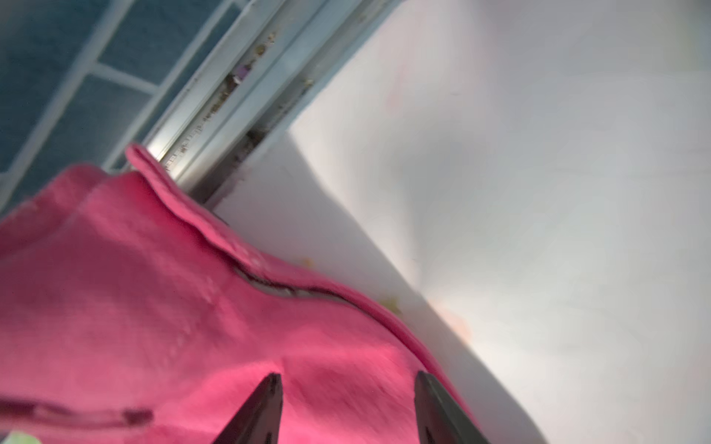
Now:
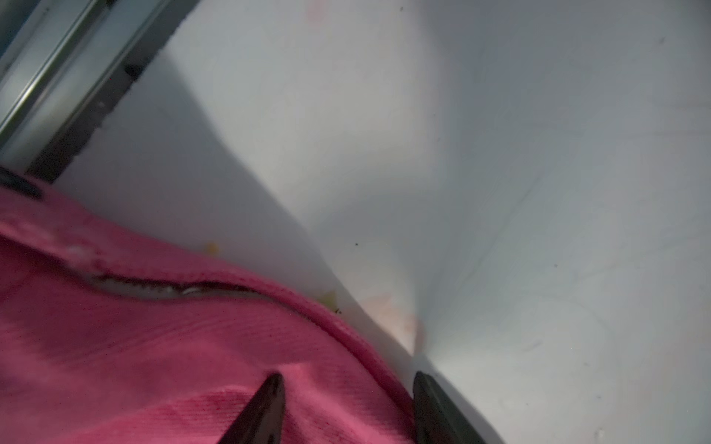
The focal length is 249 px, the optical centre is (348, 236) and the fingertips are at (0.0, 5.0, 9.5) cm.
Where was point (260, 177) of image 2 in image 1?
[348, 211]
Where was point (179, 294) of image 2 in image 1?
[293, 294]
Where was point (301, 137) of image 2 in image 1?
[378, 183]
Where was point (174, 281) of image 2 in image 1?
[295, 285]
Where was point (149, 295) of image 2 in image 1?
[277, 293]
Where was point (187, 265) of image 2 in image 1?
[301, 275]
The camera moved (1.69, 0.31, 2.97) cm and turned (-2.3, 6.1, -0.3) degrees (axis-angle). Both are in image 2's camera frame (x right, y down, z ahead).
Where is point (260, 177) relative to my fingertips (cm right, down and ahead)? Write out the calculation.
In image 1: (348, 211)
Lens distortion: small
With the camera's turn undone = (348, 211) rotated by (2.3, -6.1, 0.3) degrees = (321, 201)
Parallax in x = 321 - 260 = 61 px
Pixels from centre = 321 - 348 = -27 px
Depth = (focal length × move right - pixels from centre × move ahead) / parallax = (249 × 1.69 - (-27) × 2.97) / 61 = (420.81 - (-80.19)) / 61 = 501 / 61 = 8.2 cm
Right of the camera = (x - centre x) × depth / focal length = (260 - 348) × 8.2 / 249 = -2.9 cm
Down from the camera = (y - centre y) × depth / focal length = (177 - 236) × 8.2 / 249 = -1.9 cm
Offset = (right, down, depth) - fingertips = (-2.9, -1.9, 8.2) - (0.0, 5.0, 9.5) = (-2.9, -6.9, -1.3) cm
Between the fingers? no
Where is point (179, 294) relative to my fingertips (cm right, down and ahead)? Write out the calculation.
In image 1: (293, 294)
Lens distortion: small
With the camera's turn undone = (293, 294) rotated by (2.3, -6.1, 0.3) degrees = (265, 285)
Parallax in x = 265 - 179 = 86 px
Pixels from centre = 265 - 348 = -83 px
Depth = (focal length × move right - pixels from centre × move ahead) / parallax = (249 × 1.69 - (-83) × 2.97) / 86 = (420.81 - (-246.51)) / 86 = 667.32 / 86 = 7.8 cm
Right of the camera = (x - centre x) × depth / focal length = (179 - 348) × 7.8 / 249 = -5.3 cm
Down from the camera = (y - centre y) × depth / focal length = (294 - 236) × 7.8 / 249 = 1.8 cm
Offset = (right, down, depth) - fingertips = (-5.3, 1.8, 7.8) - (0.0, 5.0, 9.5) = (-5.3, -3.2, -1.7) cm
Between the fingers? no
